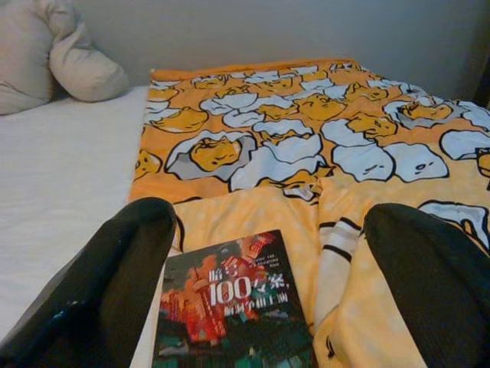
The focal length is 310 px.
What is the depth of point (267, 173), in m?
0.525
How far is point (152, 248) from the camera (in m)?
0.085
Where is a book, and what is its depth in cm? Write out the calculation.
Location: (232, 312)
Edges: (161, 300), (298, 298)
Span in pixels = √((298 − 161)² + (300 − 298)²) = 137 px
True span ≈ 14.2 cm
Distance from the camera = focal length × true span / span in pixels = 310 × 14.2 / 137 = 32.1 cm
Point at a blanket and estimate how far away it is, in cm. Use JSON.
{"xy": [292, 147], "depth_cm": 60.4}
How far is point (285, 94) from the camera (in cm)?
88.7
